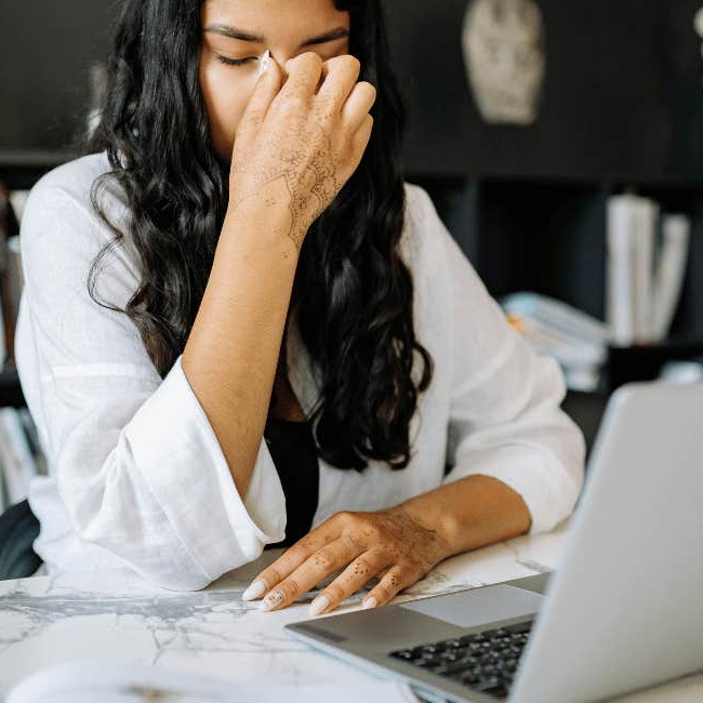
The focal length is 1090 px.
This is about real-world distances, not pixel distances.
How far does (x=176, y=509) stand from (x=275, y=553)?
0.60 ft

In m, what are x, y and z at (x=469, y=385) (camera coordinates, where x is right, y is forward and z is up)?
(0.15, 1.41, -0.04)

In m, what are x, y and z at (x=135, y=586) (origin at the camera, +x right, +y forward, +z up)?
(-0.19, 0.95, -0.21)

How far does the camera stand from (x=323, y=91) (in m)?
1.14

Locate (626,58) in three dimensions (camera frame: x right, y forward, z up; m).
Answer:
(0.79, 3.14, 0.84)

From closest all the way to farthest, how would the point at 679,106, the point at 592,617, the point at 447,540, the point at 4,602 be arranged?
1. the point at 592,617
2. the point at 4,602
3. the point at 447,540
4. the point at 679,106

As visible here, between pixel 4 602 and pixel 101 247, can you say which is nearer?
pixel 4 602

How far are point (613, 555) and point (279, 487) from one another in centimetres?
52

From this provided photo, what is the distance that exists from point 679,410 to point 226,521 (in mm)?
494

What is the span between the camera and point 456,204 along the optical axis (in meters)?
2.52

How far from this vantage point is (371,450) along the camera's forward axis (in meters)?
1.33

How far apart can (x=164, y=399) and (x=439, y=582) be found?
0.30 meters

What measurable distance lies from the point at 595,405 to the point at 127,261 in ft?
2.33

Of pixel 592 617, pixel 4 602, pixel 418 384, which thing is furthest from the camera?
pixel 418 384

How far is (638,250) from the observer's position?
2792mm

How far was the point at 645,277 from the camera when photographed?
9.21ft

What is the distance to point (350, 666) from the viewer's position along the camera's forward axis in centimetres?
74

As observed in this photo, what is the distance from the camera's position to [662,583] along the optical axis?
630 mm

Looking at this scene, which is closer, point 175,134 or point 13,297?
point 175,134

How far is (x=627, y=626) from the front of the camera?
631 mm

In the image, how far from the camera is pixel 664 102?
3.24 metres

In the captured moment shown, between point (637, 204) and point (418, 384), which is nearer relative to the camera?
point (418, 384)

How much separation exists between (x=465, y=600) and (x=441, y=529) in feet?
0.66
